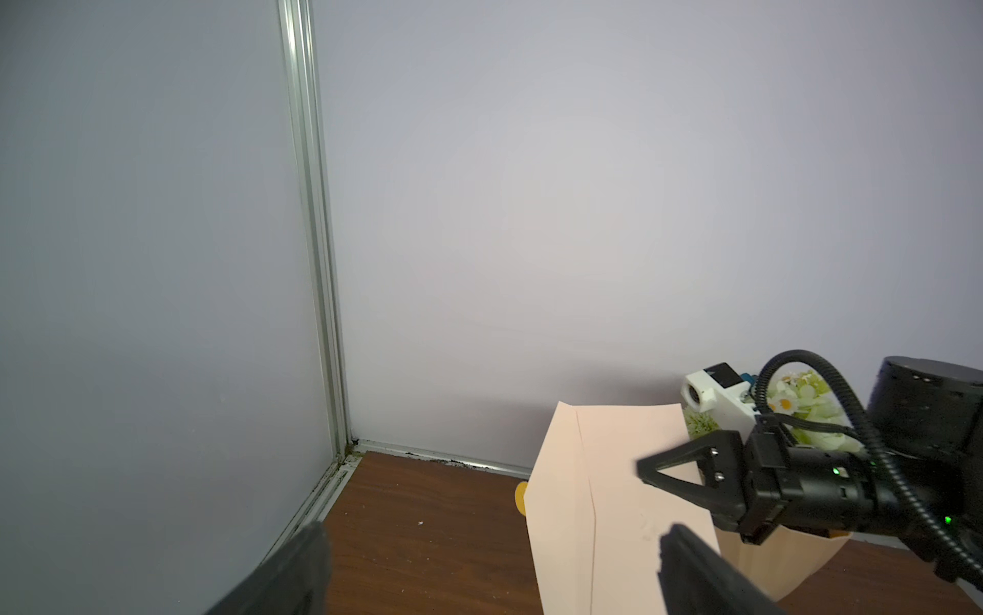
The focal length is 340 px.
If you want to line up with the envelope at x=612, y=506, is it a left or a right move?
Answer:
Right
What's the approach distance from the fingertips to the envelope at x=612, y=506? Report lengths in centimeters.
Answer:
13.9 cm
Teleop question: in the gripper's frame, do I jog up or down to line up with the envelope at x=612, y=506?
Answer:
Down
